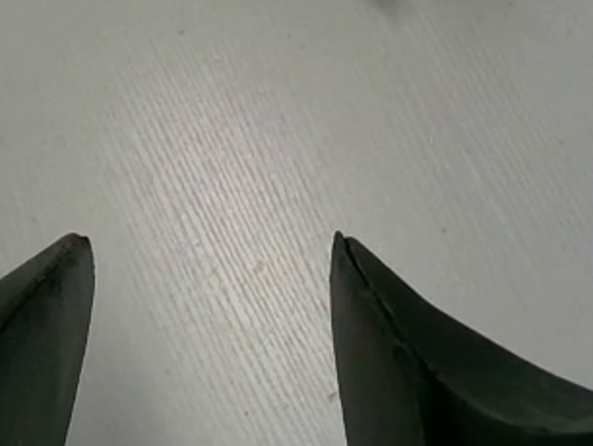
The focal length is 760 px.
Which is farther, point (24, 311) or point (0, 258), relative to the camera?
point (0, 258)

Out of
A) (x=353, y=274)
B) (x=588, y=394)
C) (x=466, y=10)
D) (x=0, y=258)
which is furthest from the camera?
(x=466, y=10)

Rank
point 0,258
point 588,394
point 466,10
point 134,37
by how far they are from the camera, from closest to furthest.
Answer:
1. point 588,394
2. point 0,258
3. point 134,37
4. point 466,10

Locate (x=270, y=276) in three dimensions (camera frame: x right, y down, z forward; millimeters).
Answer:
(-12, 23, 342)

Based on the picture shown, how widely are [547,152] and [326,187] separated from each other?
11.4 centimetres

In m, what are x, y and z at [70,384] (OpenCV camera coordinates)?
(-0.039, 0.028, 0.132)

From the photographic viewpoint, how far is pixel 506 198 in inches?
14.65

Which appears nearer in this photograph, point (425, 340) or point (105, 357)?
point (425, 340)

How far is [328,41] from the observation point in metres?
0.367

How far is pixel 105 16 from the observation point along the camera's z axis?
0.346m

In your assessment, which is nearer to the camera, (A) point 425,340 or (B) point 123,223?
(A) point 425,340

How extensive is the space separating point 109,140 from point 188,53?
0.056m

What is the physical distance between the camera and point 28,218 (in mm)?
324

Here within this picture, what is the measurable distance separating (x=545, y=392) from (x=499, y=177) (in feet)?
0.999

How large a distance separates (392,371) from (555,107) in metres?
0.324

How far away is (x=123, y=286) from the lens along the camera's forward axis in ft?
1.075

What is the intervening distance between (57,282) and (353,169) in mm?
250

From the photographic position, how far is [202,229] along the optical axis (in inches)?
13.35

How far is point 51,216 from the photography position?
0.326 m

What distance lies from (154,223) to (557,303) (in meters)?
0.192

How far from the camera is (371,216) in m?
0.356

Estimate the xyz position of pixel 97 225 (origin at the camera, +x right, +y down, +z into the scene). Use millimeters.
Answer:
(-87, 1, 330)

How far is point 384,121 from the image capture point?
1.202 feet
